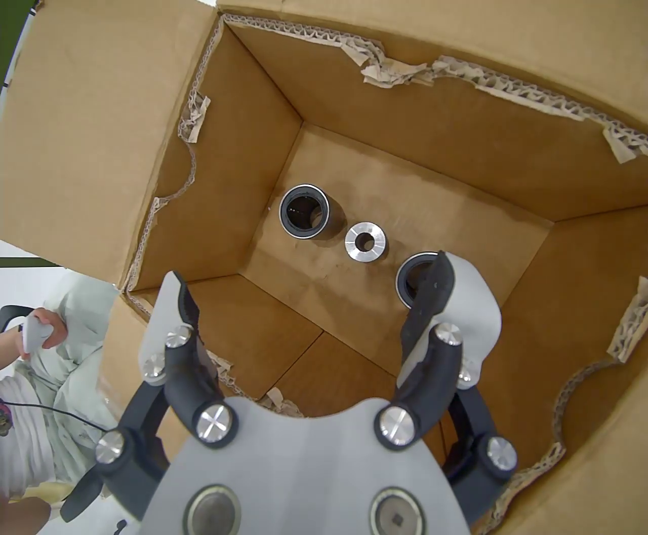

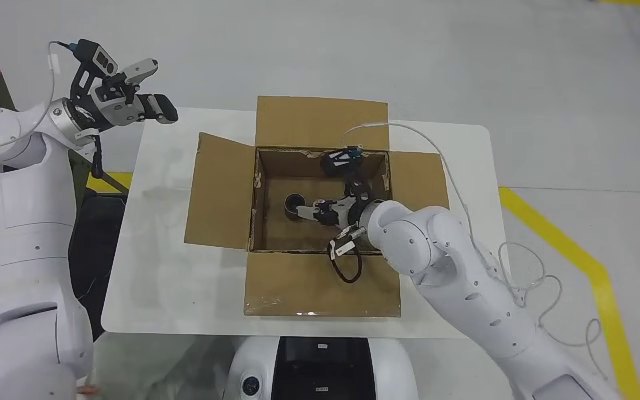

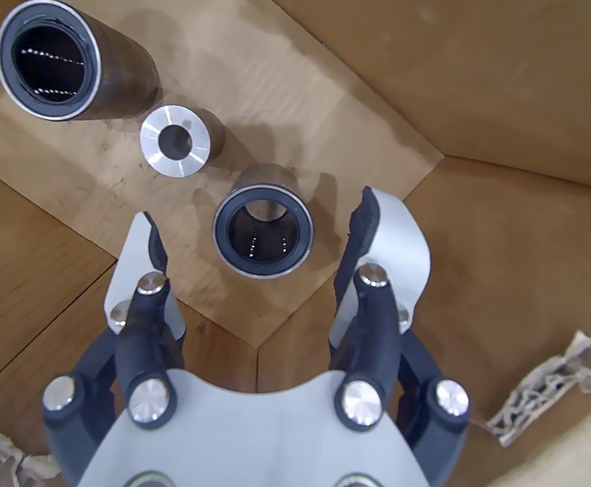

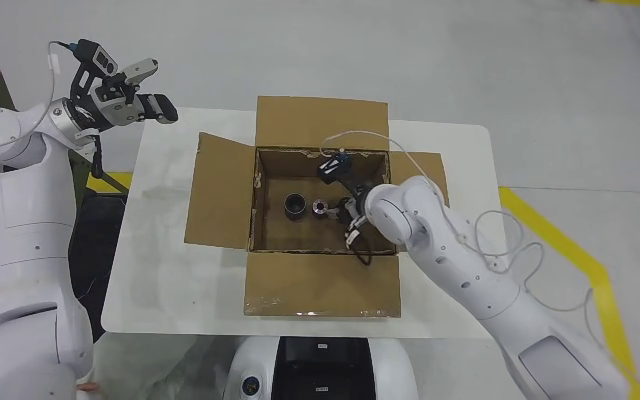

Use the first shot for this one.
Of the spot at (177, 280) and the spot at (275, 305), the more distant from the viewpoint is the spot at (275, 305).
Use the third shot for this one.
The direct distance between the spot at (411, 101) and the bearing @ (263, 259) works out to 12.1 centimeters.
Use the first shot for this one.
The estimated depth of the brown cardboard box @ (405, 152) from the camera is 23.8 centimeters.
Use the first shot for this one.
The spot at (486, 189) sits 22.2 centimeters from the camera.
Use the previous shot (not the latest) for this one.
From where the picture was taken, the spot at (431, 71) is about 11.2 centimeters away.
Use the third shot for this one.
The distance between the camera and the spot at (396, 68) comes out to 12.9 centimeters.
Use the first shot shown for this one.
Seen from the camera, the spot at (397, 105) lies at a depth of 16.1 centimeters.
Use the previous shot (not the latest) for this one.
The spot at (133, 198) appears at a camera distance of 19.6 centimeters.
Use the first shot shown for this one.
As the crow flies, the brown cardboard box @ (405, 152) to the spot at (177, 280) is 23.1 centimeters.
